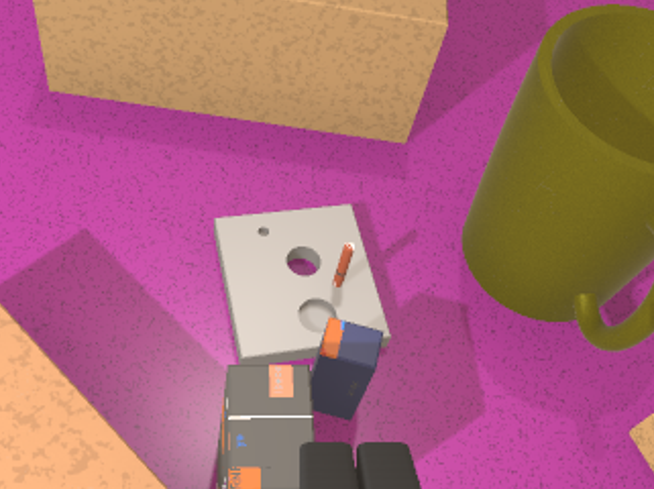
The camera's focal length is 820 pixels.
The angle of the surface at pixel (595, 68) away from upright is 1 deg.
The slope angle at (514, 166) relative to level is 88 deg.
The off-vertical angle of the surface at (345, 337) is 90 deg.
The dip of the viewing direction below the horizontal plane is 55 deg.
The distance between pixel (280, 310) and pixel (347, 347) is 0.06 m.
